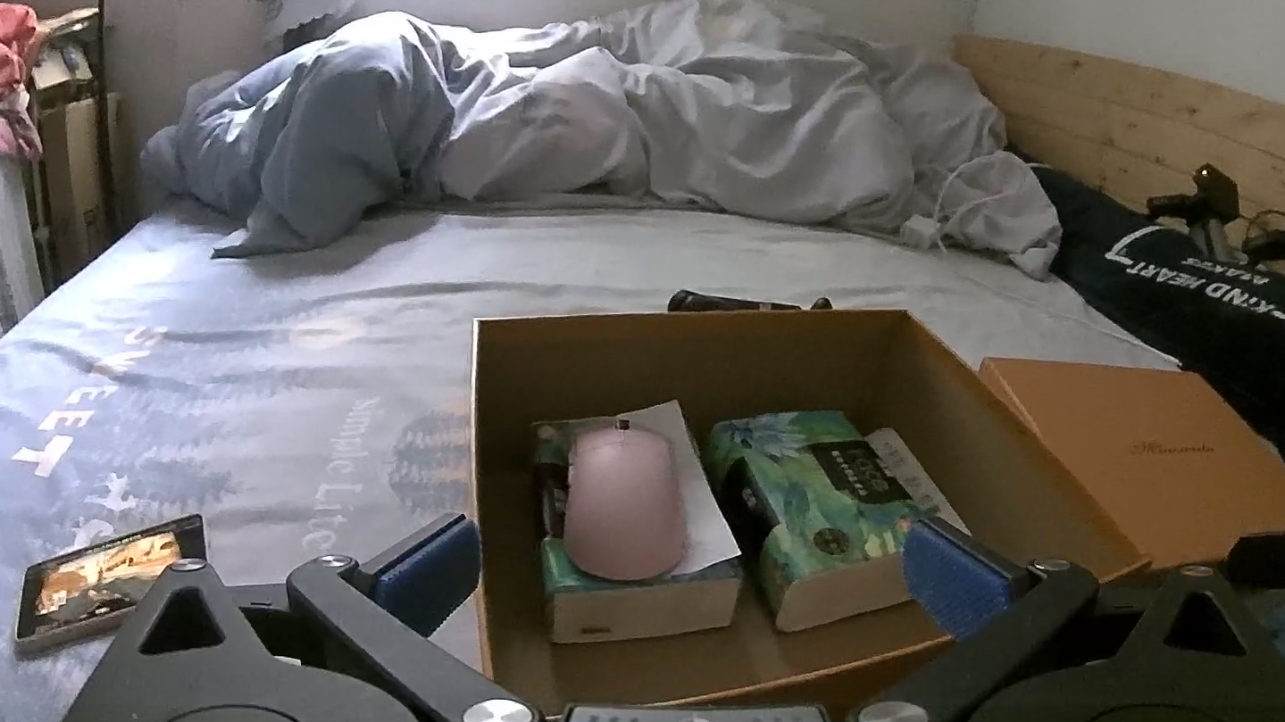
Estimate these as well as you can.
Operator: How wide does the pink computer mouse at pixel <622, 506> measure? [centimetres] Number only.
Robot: 5.6
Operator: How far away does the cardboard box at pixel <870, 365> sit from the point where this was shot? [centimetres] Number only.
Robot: 44.0
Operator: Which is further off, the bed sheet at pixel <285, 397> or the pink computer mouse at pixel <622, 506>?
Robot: bed sheet
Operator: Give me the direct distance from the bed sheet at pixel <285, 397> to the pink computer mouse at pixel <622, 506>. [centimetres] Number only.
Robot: 33.5
